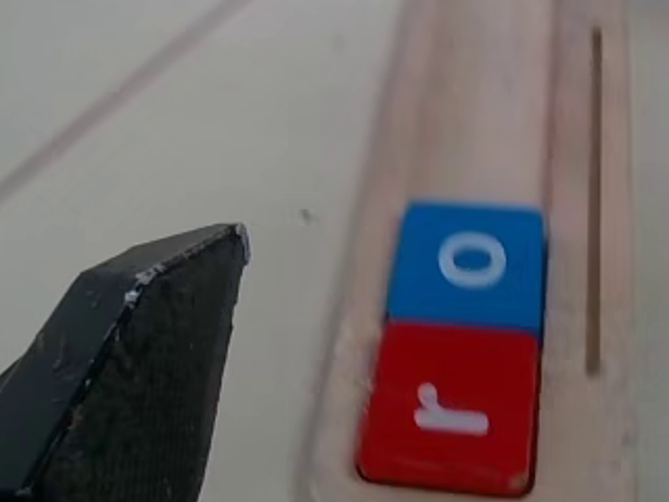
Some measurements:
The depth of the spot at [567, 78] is 20.2 cm.
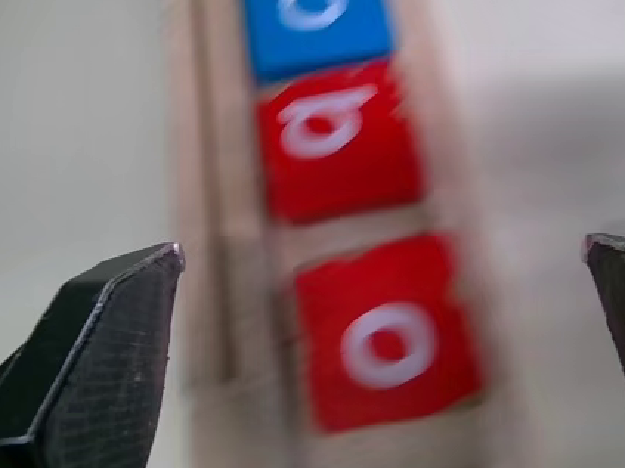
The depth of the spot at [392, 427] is 10.7 cm.
